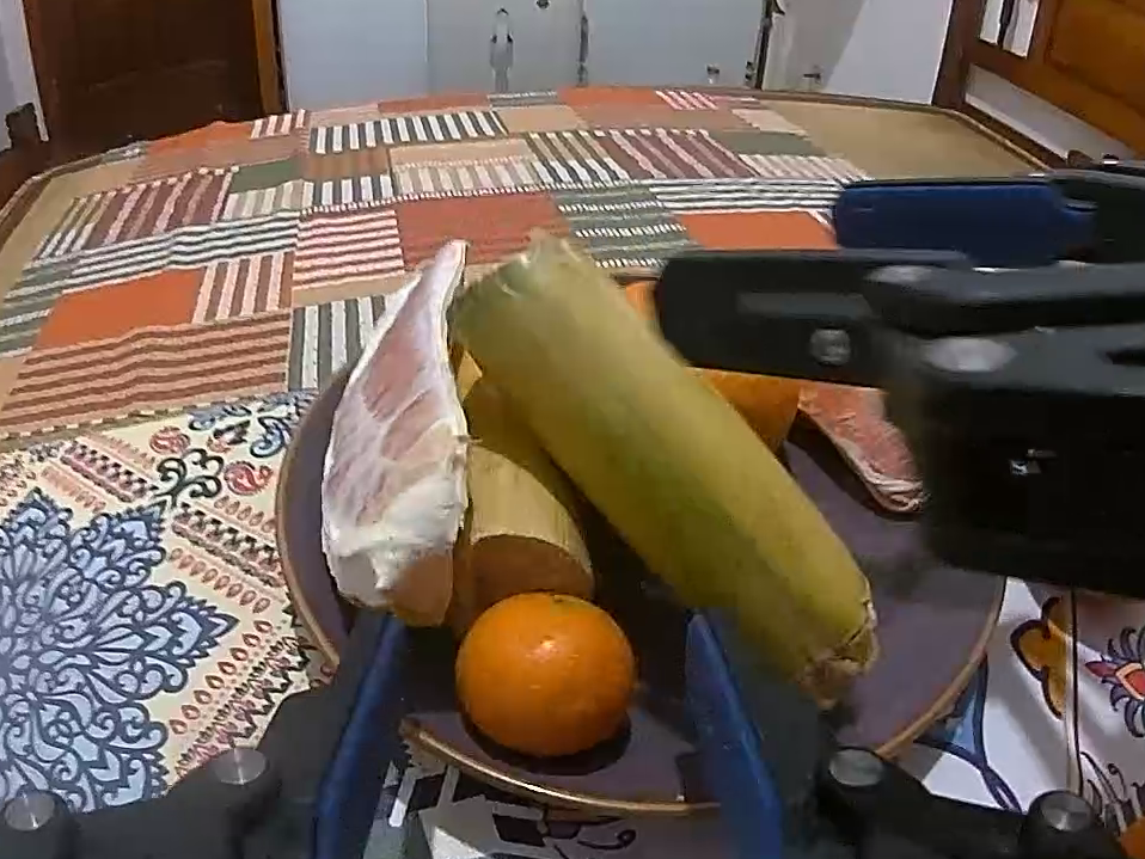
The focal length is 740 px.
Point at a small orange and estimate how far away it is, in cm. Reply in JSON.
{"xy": [546, 670], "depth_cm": 12.4}
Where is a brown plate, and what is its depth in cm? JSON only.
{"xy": [931, 611], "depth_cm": 15.9}
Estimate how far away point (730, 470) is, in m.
0.137
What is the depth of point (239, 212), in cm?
79.4
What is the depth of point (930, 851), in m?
0.061
